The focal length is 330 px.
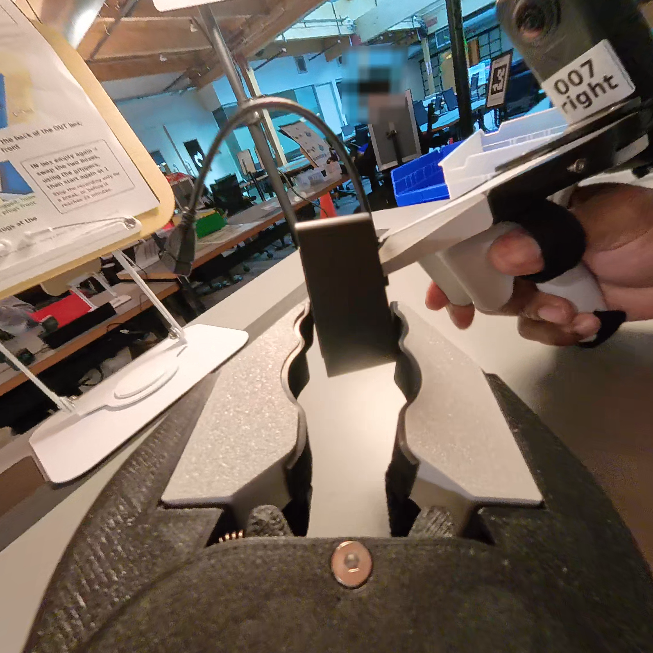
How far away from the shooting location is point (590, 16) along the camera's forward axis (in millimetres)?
150

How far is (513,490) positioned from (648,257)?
0.166m

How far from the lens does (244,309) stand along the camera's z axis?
0.511 metres

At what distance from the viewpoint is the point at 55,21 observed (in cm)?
347.3

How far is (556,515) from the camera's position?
2.19 inches

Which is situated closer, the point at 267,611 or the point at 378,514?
the point at 267,611

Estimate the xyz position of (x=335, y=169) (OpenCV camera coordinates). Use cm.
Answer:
(8.6, -117.0, 254.1)

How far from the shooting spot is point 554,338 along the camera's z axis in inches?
7.56

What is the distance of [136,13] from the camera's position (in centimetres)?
507.2

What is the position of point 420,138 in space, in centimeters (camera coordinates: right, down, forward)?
(56.5, -110.5, 196.4)

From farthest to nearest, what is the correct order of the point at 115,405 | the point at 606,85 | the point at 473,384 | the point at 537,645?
1. the point at 115,405
2. the point at 606,85
3. the point at 473,384
4. the point at 537,645

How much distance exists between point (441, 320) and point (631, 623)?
274mm

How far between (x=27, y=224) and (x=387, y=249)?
1.288 ft

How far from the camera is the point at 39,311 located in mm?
1530

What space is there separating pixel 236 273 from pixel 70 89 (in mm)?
3908

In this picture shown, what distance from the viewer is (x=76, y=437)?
0.353 meters

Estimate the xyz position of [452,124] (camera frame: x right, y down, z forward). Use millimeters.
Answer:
(1397, -2203, 3621)

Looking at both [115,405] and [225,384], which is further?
[115,405]

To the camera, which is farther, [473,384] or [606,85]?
[606,85]

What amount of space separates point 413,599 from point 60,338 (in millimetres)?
1673

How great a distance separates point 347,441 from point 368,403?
1.42 inches

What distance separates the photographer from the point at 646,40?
0.150m

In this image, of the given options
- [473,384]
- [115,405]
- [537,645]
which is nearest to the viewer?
[537,645]
